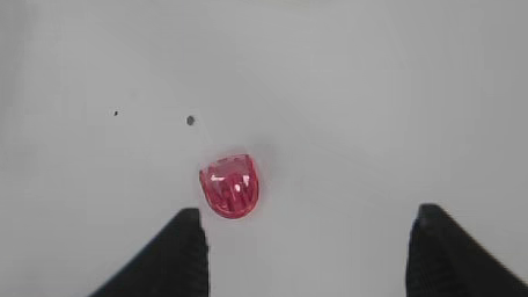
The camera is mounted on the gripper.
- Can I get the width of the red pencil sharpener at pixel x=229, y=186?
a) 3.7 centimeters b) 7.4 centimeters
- a
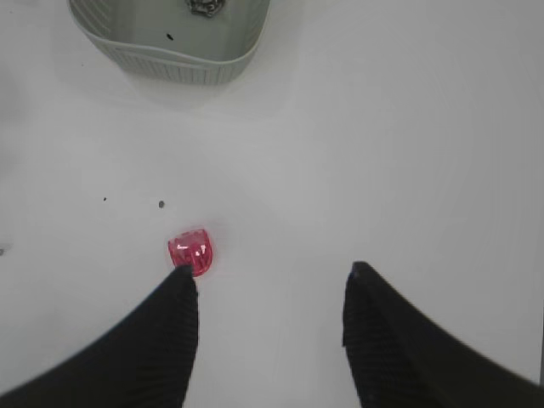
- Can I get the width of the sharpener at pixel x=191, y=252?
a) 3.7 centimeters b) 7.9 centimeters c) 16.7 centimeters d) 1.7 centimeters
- a
